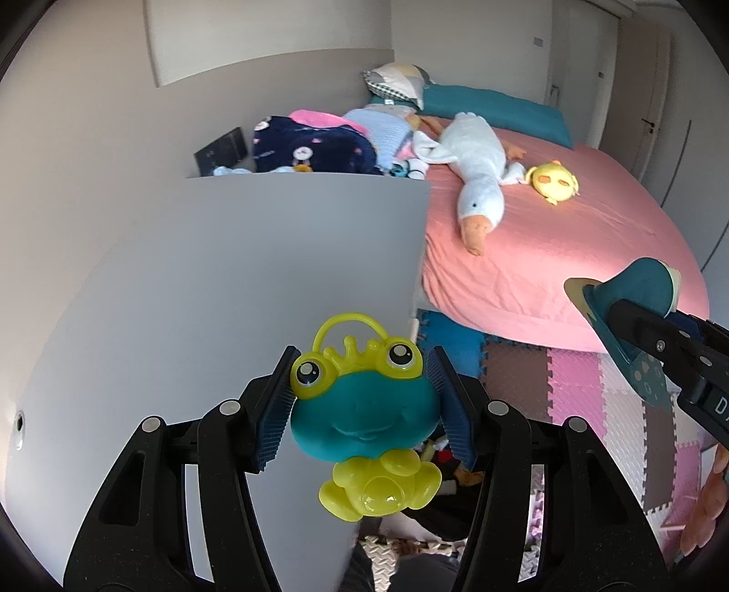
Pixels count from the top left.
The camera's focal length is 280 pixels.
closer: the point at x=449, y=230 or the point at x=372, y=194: the point at x=372, y=194
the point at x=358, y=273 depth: 26 cm
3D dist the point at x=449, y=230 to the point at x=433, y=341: 46 cm
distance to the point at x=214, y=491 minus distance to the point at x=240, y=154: -56 cm
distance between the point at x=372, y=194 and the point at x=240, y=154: 47 cm
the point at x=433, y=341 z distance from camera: 103 cm
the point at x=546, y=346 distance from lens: 96 cm
